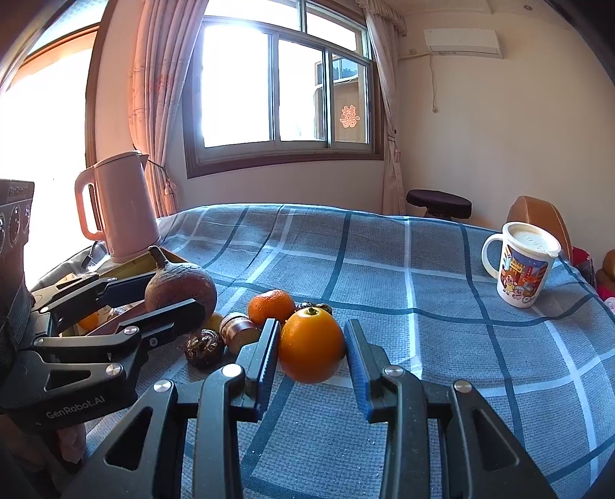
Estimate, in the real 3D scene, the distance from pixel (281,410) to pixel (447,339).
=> It's about 0.176 m.
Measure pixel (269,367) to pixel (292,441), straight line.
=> Around 0.092 m.
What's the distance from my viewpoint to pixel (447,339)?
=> Pixel (447,339) sits about 0.207 m away.
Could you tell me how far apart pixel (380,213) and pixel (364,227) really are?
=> The distance is about 2.142 m.
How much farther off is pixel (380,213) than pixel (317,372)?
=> It's 2.265 m farther away.
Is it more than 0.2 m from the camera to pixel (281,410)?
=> No
